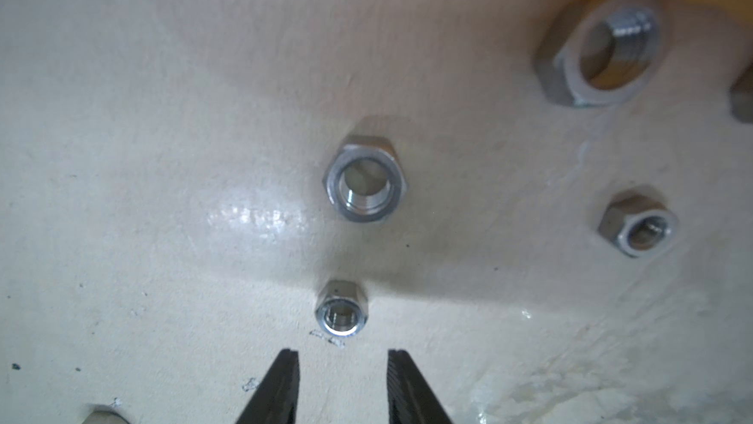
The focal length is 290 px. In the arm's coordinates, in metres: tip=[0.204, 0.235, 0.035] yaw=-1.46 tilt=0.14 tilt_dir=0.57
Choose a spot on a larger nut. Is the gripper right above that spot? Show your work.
Larger nut: at (365, 183)
Where the gripper would land: (347, 326)
Error right in the picture ≈ 0.005 m
Error up in the picture ≈ 0.052 m
Picture right, in the arm's axes = (cos(yaw), sin(yaw)) = (cos(-1.46), sin(-1.46)) = (0.111, -0.994)
Picture up, in the arm's axes = (-sin(yaw), cos(yaw)) = (0.994, 0.111)
Move = error right * picture right + error up * picture up = 0.005 * (0.111, -0.994) + 0.052 * (0.994, 0.111) = (0.052, 0.001) m
New position = tip + move = (0.204, 0.235) + (0.052, 0.001) = (0.256, 0.236) m
Distance to move = sqrt(0.052^2 + 0.001^2) = 0.052 m
Lined up (within 0.02 m)? 0.052 >= 0.02, so no
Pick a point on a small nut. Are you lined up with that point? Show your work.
Small nut: at (341, 313)
Where the gripper would land: (347, 326)
Error right in the picture ≈ -0.003 m
Error up in the picture ≈ 0.003 m
Picture right, in the arm's axes = (cos(yaw), sin(yaw)) = (cos(-1.46), sin(-1.46)) = (0.111, -0.994)
Picture up, in the arm's axes = (-sin(yaw), cos(yaw)) = (0.994, 0.111)
Move = error right * picture right + error up * picture up = -0.003 * (0.111, -0.994) + 0.003 * (0.994, 0.111) = (0.003, 0.003) m
New position = tip + move = (0.204, 0.235) + (0.003, 0.003) = (0.207, 0.238) m
Distance to move = sqrt(0.003^2 + 0.003^2) = 0.004 m
Lined up (within 0.02 m)? 0.004 < 0.02, so yes
